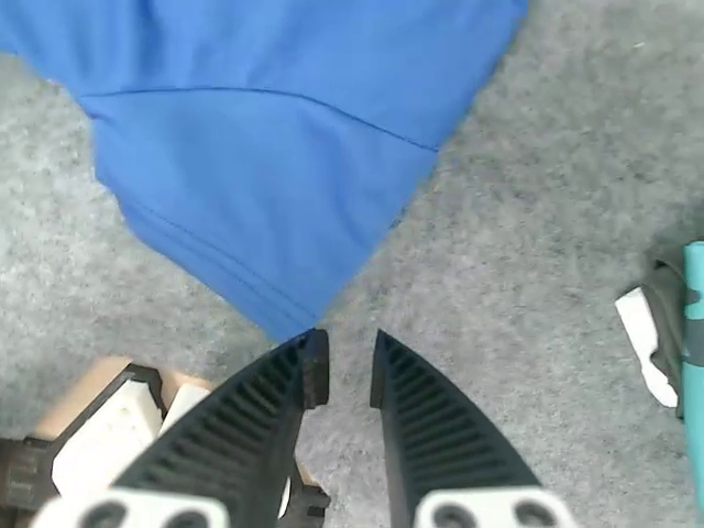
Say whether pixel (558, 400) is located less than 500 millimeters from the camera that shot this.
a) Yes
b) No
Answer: a) Yes
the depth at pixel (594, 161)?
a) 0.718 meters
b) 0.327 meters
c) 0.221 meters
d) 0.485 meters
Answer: c) 0.221 meters
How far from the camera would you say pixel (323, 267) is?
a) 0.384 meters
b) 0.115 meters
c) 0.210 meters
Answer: c) 0.210 meters
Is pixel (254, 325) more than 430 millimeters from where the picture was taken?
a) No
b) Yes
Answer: a) No
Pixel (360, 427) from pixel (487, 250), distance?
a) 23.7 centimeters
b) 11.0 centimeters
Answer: b) 11.0 centimeters
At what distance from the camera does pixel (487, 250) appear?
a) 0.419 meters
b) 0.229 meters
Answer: b) 0.229 meters
